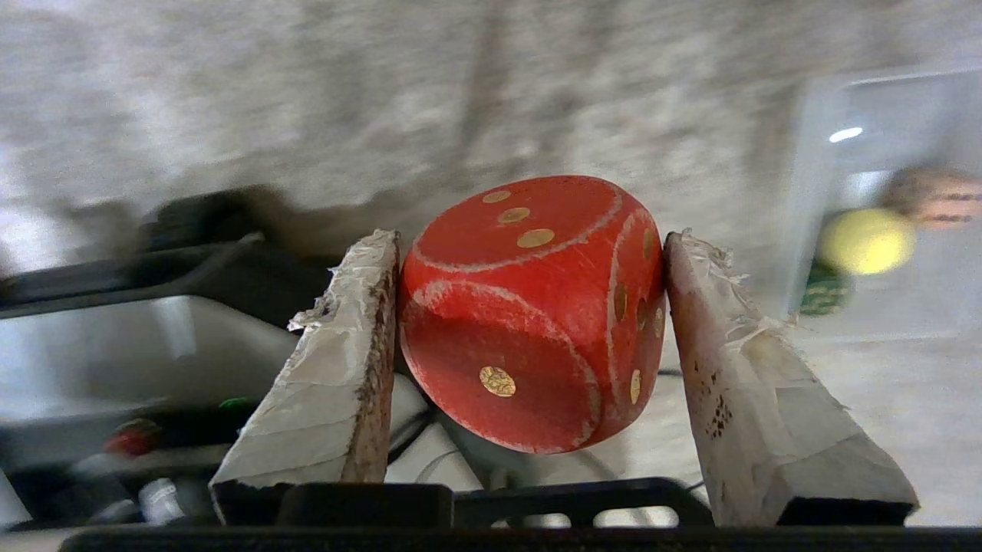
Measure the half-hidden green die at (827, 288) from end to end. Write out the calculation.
True span ≈ 5.2 cm
Edge pixels: (820, 315), (833, 269)
Apparent span = √((833 - 820)² + (315 - 269)²) = 48 px
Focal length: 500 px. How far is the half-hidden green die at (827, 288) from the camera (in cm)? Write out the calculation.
Depth = focal length · true span / apparent span = 500 · 5.2 / 48 = 54.2 cm
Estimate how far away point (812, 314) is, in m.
0.541
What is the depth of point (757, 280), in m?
0.577
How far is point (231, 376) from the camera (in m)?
0.355
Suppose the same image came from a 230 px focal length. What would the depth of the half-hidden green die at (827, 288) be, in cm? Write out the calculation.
Depth = focal length · true span / apparent span = 230 · 5.2 / 48 = 24.9 cm
